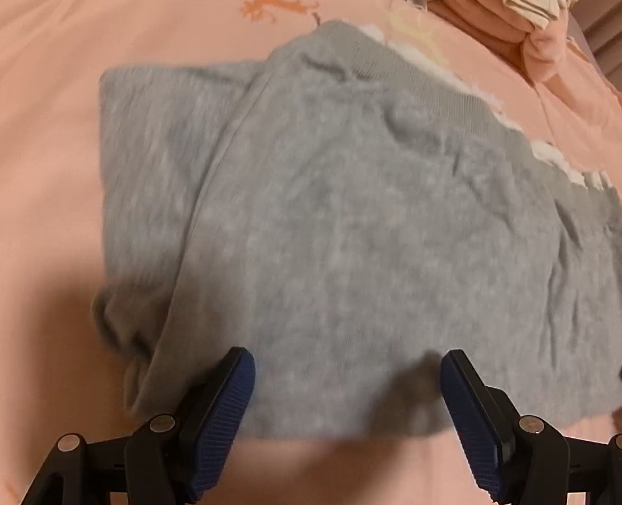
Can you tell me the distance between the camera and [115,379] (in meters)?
0.102

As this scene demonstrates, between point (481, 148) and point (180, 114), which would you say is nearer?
point (180, 114)

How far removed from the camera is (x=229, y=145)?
0.143 m

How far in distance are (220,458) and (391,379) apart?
0.075 meters

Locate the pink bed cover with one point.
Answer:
(12, 159)

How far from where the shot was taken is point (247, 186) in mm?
137

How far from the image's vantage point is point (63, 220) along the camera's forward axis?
0.377 feet

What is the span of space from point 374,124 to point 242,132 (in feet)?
0.238

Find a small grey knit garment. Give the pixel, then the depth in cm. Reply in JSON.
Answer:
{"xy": [353, 228], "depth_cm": 14.5}

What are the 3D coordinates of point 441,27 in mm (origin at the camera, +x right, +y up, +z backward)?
(148, 275, -339)

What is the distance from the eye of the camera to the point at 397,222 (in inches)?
6.03

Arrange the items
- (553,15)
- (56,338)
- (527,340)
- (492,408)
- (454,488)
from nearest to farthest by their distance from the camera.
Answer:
1. (492,408)
2. (56,338)
3. (454,488)
4. (527,340)
5. (553,15)

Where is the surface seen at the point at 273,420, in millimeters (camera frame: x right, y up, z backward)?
(-14, -58, -112)

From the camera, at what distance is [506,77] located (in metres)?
0.361

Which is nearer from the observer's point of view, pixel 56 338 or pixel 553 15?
pixel 56 338

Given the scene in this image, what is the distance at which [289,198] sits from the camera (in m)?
0.144

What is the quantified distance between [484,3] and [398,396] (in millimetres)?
461

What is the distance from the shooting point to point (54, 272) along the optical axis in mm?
107

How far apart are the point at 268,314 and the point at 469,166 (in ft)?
0.439
